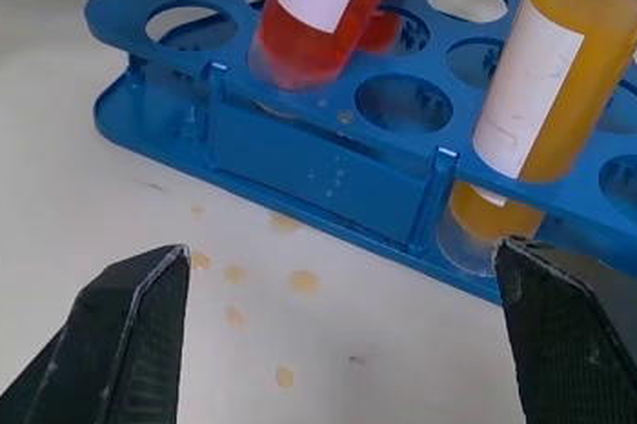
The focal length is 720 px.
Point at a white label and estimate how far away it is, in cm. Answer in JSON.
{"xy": [539, 53], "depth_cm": 16.1}
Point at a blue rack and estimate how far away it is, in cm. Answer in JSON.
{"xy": [361, 157], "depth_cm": 20.1}
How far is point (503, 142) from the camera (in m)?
0.181
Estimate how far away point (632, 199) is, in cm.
19.8
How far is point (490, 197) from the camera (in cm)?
19.2
